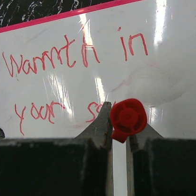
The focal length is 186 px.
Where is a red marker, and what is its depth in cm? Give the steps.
Pixel: (127, 117)
Endpoints: (126, 99), (130, 136)
Size in pixels = √((130 − 126)² + (136 − 99)²) = 37 px
Actual size ≈ 1.6 cm
Depth = focal length × actual size ÷ size in pixels = 186 × 1.6 ÷ 37 = 8.0 cm
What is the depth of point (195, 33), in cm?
18.7
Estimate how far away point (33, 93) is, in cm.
24.8
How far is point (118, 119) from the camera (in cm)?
7.9
